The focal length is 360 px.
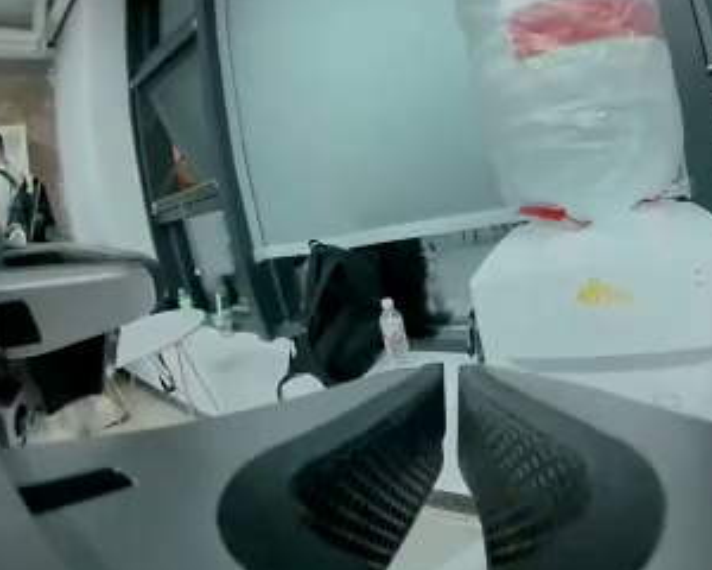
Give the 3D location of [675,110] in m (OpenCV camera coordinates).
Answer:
(0.361, -0.182, 0.267)

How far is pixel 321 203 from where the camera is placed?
58.60 inches

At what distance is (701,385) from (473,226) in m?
0.884

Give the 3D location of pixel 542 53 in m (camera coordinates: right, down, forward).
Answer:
(0.195, -0.245, 0.292)

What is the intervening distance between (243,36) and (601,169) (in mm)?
1781

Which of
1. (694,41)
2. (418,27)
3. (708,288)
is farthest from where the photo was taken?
(418,27)

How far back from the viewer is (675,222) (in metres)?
0.318

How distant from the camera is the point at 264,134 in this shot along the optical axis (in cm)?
157.0

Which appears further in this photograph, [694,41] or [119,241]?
[119,241]

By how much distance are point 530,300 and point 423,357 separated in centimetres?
95.1

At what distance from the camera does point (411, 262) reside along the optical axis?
4.633ft

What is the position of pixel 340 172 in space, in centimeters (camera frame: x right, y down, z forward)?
(-7.1, -43.6, 137.2)

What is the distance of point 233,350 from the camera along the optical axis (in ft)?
6.178

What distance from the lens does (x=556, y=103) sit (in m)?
0.308

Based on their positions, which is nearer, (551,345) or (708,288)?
(708,288)

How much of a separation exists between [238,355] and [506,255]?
63.38 inches

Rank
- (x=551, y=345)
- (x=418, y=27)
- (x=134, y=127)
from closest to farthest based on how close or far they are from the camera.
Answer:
(x=551, y=345)
(x=418, y=27)
(x=134, y=127)

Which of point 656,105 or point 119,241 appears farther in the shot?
point 119,241

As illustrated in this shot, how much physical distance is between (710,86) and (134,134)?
3.087 metres

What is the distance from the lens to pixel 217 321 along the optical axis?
2.137 meters

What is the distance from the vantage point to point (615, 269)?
30.7 cm

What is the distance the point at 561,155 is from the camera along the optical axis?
0.334 meters

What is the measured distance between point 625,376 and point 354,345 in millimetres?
954
